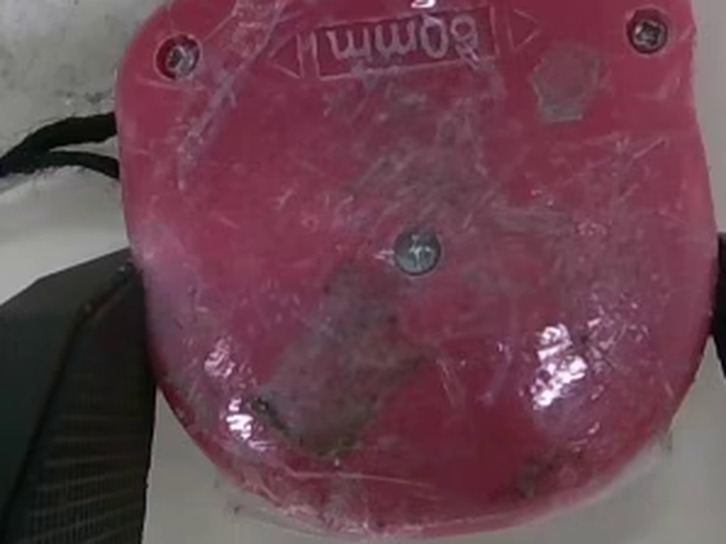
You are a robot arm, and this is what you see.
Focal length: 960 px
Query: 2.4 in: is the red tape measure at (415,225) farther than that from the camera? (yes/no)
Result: yes
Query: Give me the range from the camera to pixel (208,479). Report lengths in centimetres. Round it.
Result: about 10 cm
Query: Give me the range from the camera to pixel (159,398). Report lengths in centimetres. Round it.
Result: about 10 cm
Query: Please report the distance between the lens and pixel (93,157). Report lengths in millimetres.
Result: about 107 mm
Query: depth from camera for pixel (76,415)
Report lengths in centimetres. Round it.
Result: about 7 cm
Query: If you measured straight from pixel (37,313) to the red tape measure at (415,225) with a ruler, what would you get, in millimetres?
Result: about 34 mm
